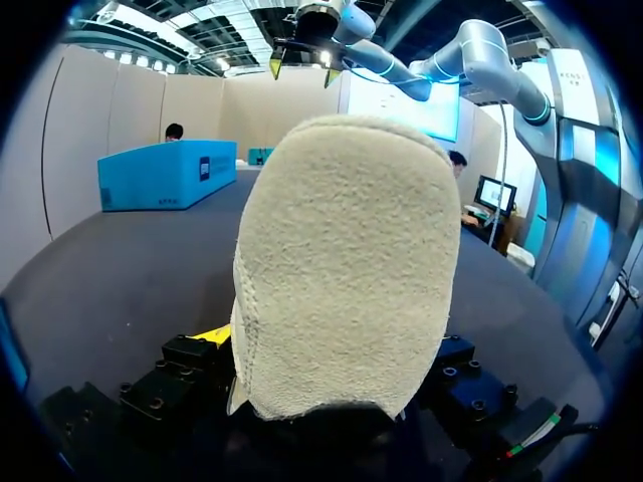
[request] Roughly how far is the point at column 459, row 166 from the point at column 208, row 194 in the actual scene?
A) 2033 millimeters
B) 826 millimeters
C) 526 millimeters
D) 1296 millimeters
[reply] A
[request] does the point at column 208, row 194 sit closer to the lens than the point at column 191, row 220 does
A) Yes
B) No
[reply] B
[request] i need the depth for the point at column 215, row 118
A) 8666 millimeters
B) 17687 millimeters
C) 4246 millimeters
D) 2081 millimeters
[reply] D
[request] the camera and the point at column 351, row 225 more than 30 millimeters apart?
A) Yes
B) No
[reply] A
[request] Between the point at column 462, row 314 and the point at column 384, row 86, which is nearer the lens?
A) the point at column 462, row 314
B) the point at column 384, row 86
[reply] A
